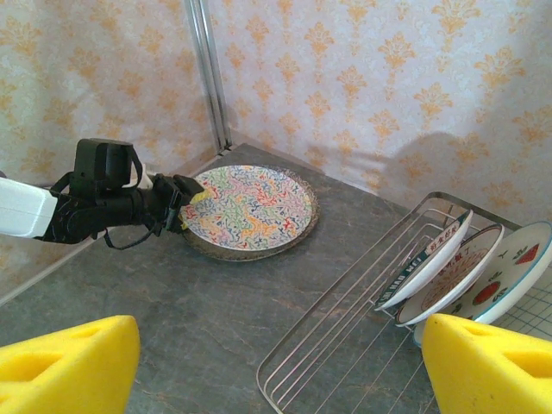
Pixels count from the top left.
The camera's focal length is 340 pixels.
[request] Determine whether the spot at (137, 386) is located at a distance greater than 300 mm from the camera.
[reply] yes
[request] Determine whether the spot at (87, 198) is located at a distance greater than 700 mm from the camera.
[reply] no
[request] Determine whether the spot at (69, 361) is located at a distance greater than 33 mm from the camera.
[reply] yes
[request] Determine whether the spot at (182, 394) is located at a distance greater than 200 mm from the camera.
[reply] yes
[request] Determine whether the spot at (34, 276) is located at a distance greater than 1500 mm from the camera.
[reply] no
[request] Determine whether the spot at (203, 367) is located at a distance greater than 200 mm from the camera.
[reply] yes
